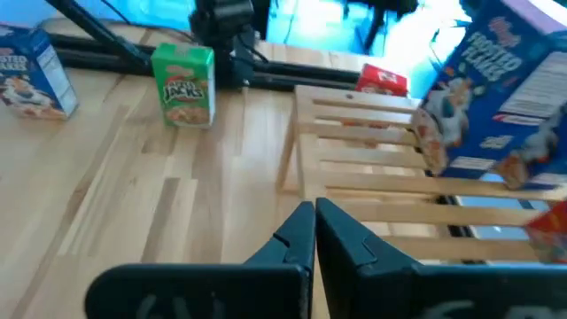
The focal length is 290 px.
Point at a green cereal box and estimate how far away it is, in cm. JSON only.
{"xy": [182, 61], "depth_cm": 37.3}
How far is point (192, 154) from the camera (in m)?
0.43
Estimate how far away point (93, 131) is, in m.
0.42
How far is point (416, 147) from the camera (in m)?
0.27
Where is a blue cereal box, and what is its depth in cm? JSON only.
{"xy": [38, 96], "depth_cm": 39.1}
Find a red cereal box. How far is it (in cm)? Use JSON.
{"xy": [546, 229], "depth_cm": 20.3}
